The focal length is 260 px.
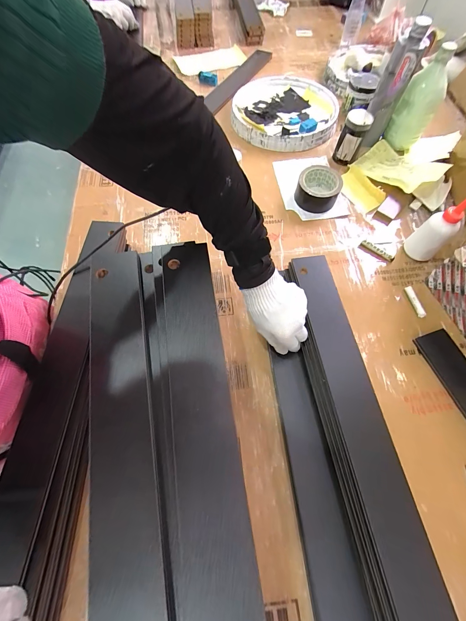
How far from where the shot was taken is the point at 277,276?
376mm

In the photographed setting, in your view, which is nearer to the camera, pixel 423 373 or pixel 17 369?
pixel 17 369

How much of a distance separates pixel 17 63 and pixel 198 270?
219mm

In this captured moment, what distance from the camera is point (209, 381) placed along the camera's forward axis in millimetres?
264

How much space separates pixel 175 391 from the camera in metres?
0.262

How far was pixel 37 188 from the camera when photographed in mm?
1504

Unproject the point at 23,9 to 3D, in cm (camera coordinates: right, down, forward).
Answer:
(-10.9, -15.7, 13.5)

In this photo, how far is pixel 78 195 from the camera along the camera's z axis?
600 millimetres

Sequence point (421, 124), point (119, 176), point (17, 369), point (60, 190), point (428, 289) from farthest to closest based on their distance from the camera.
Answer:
point (60, 190) → point (421, 124) → point (428, 289) → point (17, 369) → point (119, 176)

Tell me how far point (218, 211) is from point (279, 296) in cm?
14.3

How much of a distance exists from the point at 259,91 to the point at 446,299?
0.702m

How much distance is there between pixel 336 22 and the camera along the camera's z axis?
2.712ft

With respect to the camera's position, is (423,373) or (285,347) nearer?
(285,347)

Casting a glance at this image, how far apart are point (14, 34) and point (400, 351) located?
58.5cm

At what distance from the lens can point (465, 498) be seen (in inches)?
14.90

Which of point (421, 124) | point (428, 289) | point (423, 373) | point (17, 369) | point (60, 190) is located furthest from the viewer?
point (60, 190)

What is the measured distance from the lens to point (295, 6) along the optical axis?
82.0 cm

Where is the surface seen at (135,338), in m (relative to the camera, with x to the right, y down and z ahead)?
(-0.113, 0.032, 0.300)

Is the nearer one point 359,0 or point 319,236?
point 319,236

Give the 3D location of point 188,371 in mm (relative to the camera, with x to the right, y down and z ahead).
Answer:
(-46, 63, 267)

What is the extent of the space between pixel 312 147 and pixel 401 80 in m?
0.204

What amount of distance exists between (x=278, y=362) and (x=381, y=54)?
0.940 meters

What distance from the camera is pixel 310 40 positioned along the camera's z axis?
77.6 cm
